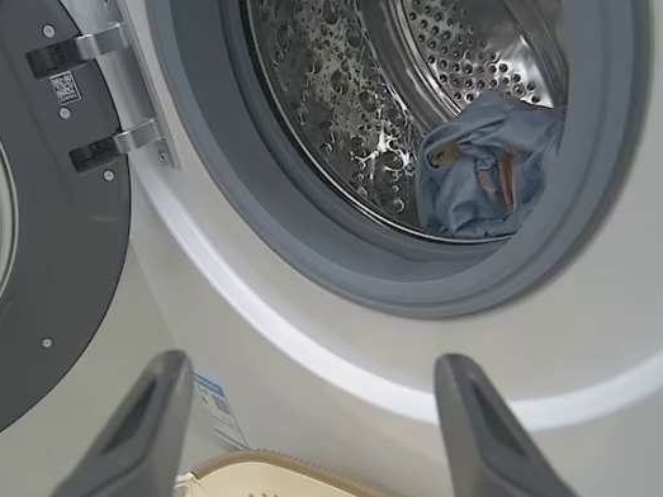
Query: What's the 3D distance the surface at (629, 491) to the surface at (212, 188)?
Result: ~13.5 inches
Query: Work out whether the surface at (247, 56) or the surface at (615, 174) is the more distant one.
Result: The surface at (247, 56)
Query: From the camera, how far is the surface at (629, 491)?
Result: ~13.6 inches
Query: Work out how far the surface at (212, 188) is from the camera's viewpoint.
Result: ~18.9 inches
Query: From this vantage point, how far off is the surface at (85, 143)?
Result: ~17.7 inches
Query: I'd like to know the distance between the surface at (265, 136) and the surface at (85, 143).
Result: ~5.4 inches
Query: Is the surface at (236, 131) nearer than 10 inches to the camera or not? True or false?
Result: False
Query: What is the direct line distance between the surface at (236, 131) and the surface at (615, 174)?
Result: ~10.9 inches
